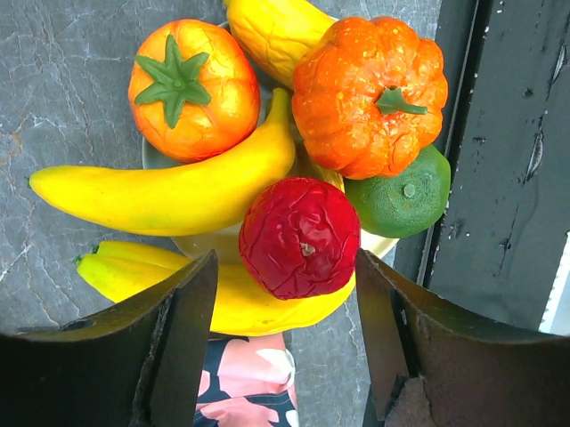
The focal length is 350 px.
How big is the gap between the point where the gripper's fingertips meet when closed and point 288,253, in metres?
0.005

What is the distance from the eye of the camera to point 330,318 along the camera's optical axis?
30.5 cm

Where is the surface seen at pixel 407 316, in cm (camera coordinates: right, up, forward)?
(2.9, -2.5, 8.7)

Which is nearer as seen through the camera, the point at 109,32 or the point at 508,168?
the point at 109,32

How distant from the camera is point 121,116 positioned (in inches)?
9.89

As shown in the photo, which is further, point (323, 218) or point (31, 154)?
point (31, 154)

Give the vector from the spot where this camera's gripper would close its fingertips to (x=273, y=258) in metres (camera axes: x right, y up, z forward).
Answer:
(-0.006, -0.001, 0.008)

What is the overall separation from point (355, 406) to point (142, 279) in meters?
0.248

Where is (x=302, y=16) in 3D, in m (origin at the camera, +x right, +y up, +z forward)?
(0.007, 0.112, 0.195)

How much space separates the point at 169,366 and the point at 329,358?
0.831ft

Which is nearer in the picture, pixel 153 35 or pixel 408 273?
pixel 153 35

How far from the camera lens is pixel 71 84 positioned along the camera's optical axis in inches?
9.59

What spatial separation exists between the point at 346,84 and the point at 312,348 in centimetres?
23.6

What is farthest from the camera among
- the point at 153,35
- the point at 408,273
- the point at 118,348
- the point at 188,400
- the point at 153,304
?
the point at 408,273

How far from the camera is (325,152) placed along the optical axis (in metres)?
0.173

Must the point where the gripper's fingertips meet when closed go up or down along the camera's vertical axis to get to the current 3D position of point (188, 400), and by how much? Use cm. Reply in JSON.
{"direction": "down", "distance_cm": 3.9}

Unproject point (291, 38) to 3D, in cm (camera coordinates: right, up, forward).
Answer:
(0.1, 9.9, 19.6)

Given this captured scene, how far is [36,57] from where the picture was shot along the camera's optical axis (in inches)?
9.36

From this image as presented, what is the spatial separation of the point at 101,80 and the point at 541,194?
0.355 meters

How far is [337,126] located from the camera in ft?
0.534

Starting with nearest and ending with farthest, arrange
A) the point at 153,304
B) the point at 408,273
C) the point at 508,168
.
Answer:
the point at 153,304 < the point at 508,168 < the point at 408,273

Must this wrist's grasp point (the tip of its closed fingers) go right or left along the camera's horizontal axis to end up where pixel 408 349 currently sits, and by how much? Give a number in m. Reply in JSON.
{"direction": "right", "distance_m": 0.030}

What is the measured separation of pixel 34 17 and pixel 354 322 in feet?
1.088

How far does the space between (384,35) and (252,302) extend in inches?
6.18

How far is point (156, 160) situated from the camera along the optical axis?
0.247 metres

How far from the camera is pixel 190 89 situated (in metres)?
0.182

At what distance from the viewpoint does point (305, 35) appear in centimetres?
19.6
